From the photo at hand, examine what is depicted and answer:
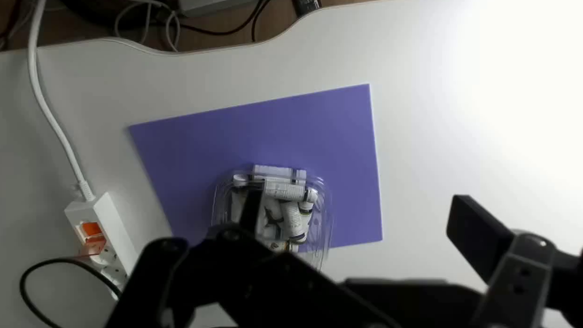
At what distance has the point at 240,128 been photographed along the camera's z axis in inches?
18.59

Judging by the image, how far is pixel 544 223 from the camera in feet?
1.85

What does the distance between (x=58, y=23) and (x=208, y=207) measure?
3.299 feet

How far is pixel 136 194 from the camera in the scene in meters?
0.52

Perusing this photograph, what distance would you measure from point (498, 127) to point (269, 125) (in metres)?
0.32

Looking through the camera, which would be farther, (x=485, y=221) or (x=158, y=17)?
(x=158, y=17)

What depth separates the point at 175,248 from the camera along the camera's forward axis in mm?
105

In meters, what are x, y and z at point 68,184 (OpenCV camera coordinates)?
(-0.329, 0.031, 0.511)

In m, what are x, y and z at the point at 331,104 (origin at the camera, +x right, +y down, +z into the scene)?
(0.054, -0.080, 0.460)

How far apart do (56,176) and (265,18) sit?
0.85m

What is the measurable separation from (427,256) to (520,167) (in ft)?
0.67

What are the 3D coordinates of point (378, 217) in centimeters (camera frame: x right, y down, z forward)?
(13.9, 8.6, 54.7)

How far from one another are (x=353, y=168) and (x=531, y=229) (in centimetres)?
32.9

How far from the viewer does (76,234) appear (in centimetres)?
50.2

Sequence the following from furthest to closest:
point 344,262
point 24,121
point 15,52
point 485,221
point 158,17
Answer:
point 158,17, point 344,262, point 24,121, point 15,52, point 485,221

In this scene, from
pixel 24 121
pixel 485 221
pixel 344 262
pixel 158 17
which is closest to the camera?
pixel 485 221

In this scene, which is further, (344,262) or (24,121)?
(344,262)

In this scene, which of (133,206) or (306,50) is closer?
(306,50)

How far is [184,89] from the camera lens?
44.8 cm

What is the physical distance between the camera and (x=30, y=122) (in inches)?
18.38

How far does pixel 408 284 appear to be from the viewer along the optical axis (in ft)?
0.31

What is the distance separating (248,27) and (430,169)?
0.86 metres

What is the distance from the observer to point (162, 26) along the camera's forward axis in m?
1.12
